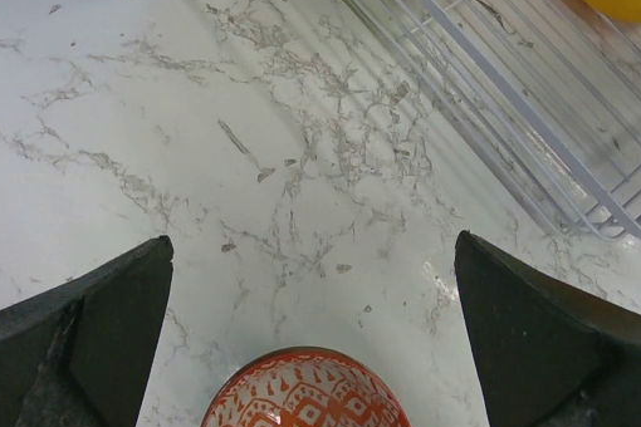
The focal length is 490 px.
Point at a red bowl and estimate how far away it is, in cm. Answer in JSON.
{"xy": [303, 416], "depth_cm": 30.2}
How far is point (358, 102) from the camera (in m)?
0.397
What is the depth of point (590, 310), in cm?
8.7
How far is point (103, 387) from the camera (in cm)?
10.2
